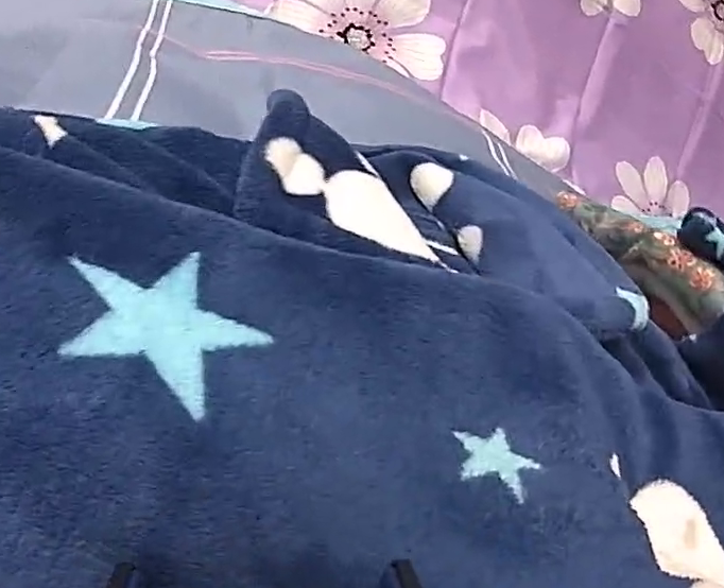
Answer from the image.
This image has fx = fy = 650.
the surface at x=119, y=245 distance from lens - 0.170 metres
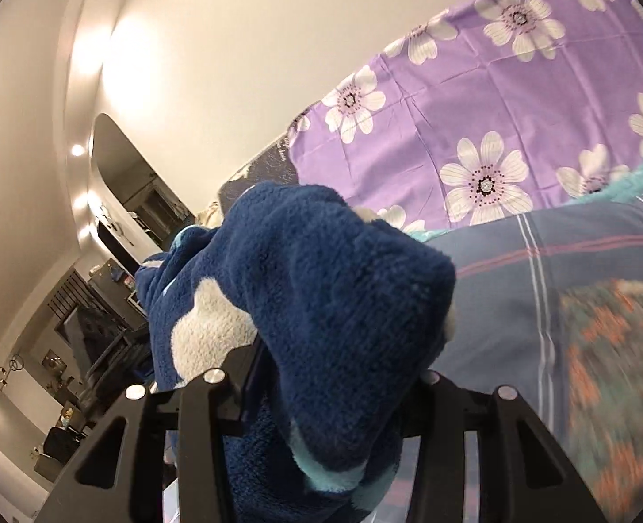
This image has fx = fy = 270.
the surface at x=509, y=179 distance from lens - 0.526 metres
